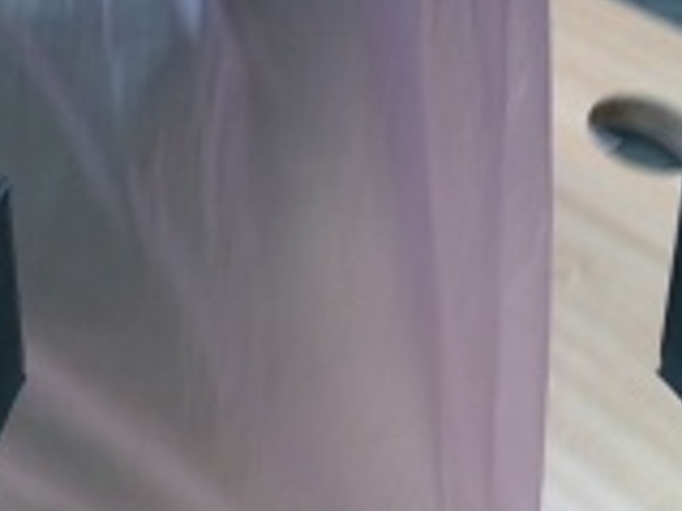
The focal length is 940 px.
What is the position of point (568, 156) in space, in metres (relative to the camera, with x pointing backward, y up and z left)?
(-0.387, 0.041, -0.092)

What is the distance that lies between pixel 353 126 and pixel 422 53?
0.053ft

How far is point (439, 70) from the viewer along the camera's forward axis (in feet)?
0.50

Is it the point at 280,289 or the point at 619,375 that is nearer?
the point at 280,289

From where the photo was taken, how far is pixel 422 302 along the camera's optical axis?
17.8cm

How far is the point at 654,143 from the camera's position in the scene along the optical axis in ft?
1.36

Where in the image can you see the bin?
(10, 79)

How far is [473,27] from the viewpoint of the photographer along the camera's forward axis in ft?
0.52

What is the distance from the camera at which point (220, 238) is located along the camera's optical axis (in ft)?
0.48

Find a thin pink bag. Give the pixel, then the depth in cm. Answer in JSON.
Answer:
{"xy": [263, 358], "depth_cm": 16.9}

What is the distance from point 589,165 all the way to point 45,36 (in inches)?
12.02

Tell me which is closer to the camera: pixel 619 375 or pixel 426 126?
pixel 426 126

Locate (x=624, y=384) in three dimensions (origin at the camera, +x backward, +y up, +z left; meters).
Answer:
(-0.317, -0.041, -0.091)

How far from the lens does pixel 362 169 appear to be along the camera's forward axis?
0.494 feet

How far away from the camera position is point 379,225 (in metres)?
0.16

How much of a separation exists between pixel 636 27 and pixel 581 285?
177 mm

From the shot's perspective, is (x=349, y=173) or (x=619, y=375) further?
(x=619, y=375)

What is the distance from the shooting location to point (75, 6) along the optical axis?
4.42 inches

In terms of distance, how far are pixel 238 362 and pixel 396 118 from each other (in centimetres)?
5.3
